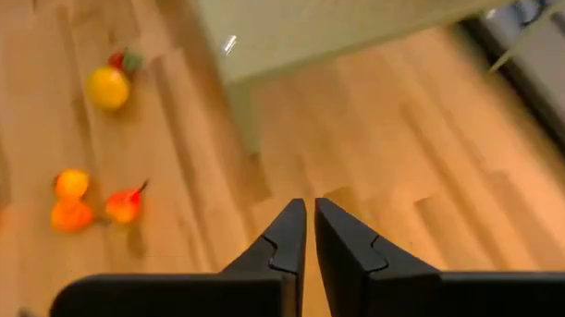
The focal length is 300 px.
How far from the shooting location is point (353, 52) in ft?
0.693

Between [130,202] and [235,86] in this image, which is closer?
[235,86]

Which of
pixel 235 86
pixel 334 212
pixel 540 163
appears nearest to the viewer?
pixel 334 212

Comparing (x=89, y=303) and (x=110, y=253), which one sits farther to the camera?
(x=110, y=253)

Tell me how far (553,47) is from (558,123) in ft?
0.382

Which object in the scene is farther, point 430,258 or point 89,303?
point 430,258

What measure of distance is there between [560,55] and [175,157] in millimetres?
492

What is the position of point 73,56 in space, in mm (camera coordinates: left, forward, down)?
(275, 391, -134)

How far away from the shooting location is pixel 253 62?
0.201 meters

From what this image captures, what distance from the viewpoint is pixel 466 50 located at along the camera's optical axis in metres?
0.383

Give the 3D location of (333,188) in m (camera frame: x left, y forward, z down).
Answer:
(-0.056, 0.328, 0.032)

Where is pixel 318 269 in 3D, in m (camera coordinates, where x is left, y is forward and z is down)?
(-0.036, 0.301, 0.112)

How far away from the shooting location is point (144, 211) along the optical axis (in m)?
0.322

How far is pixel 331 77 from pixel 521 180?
244 millimetres

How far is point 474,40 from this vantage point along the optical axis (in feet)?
1.264

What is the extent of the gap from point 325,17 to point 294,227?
0.182 metres

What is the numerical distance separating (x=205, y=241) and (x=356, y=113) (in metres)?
0.224

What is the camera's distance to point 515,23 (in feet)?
1.219

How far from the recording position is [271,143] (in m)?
0.346

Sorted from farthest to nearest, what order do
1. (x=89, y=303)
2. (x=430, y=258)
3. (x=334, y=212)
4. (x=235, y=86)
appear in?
(x=430, y=258) > (x=235, y=86) > (x=334, y=212) > (x=89, y=303)

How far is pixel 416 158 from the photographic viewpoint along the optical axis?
337 millimetres

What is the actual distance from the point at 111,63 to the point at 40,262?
0.754 feet

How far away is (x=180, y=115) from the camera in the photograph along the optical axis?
36.0cm
